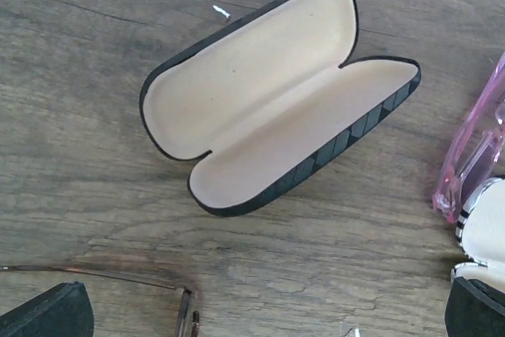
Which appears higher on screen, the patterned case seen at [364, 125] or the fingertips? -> The patterned case seen at [364, 125]
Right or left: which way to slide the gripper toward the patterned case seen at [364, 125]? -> Right
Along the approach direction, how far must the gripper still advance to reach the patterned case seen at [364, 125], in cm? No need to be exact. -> 13 cm
